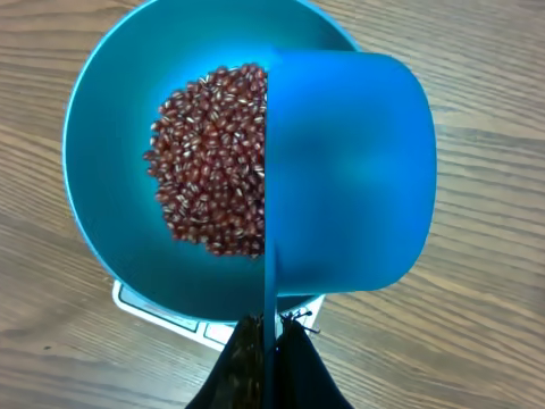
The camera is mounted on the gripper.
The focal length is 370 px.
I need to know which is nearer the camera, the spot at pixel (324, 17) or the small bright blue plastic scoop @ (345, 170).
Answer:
The small bright blue plastic scoop @ (345, 170).
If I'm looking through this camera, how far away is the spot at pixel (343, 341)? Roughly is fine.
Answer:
Around 0.28 meters.
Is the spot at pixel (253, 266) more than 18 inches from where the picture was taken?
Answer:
No.
